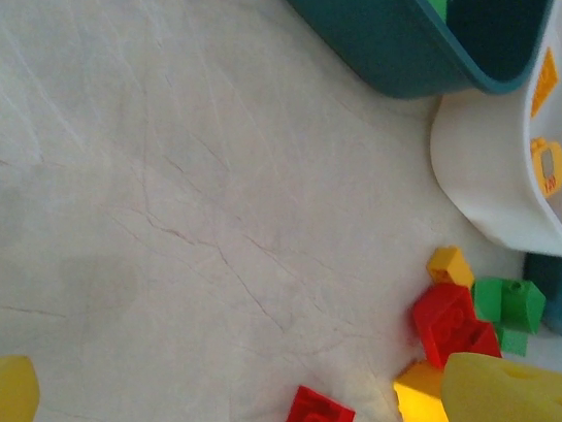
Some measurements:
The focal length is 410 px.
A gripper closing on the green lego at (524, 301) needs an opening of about 32 millimetres.
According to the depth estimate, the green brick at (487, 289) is 292 millimetres from the camera.
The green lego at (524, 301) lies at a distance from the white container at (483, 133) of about 142 millimetres.
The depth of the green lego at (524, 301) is 293 millimetres.
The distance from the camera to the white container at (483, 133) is 233 millimetres.
